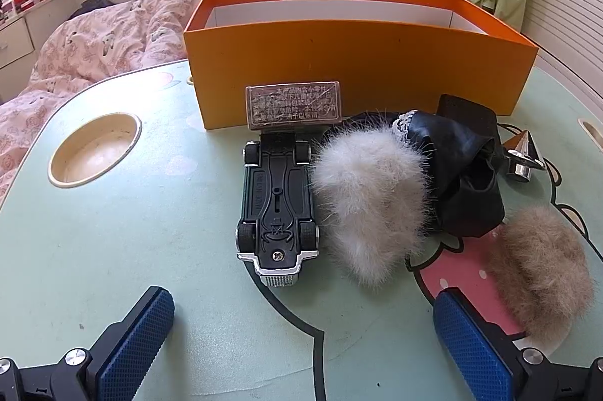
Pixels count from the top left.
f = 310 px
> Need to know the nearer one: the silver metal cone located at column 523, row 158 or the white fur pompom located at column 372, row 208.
the white fur pompom
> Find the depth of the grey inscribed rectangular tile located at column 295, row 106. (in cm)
12.4 centimetres
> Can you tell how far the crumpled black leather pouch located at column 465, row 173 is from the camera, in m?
0.105 metres
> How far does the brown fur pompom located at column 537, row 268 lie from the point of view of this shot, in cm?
8.9 centimetres
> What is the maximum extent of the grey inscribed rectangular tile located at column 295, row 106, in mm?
40 millimetres
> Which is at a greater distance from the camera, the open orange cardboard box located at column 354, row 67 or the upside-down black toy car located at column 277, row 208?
the open orange cardboard box
